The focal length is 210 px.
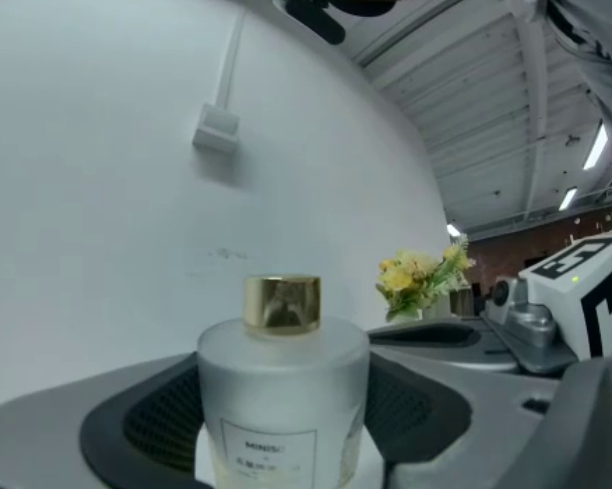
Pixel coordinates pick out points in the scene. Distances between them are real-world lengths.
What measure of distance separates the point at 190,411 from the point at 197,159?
1.429 ft

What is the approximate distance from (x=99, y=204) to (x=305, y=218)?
0.440 meters

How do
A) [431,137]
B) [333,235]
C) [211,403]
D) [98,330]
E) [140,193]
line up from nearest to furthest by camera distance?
[211,403]
[98,330]
[140,193]
[333,235]
[431,137]

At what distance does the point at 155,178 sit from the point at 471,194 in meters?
4.555

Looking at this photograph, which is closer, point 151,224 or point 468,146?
point 151,224

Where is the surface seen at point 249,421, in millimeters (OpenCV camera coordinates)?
(-17, 56, 53)

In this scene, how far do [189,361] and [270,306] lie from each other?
40 millimetres

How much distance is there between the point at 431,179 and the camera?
159.5 centimetres

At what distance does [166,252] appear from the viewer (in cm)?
31.1

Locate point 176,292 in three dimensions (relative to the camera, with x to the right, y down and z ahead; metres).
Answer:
(-0.215, 0.080, 0.308)

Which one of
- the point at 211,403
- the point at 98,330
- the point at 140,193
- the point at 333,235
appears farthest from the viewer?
the point at 333,235

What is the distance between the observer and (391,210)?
2.989ft

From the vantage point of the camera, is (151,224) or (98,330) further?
(151,224)

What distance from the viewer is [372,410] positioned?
71 millimetres

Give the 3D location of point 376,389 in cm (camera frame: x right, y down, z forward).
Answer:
(2.8, 5.5, 6.9)

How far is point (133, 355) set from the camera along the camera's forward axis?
23.9 cm

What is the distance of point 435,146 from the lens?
2287mm

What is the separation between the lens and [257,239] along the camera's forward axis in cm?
43.4

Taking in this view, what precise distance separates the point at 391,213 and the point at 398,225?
72mm

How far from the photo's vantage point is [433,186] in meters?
1.601

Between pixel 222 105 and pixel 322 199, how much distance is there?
14.26 inches

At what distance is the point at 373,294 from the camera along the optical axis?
67.9cm

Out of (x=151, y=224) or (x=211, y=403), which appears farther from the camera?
(x=151, y=224)
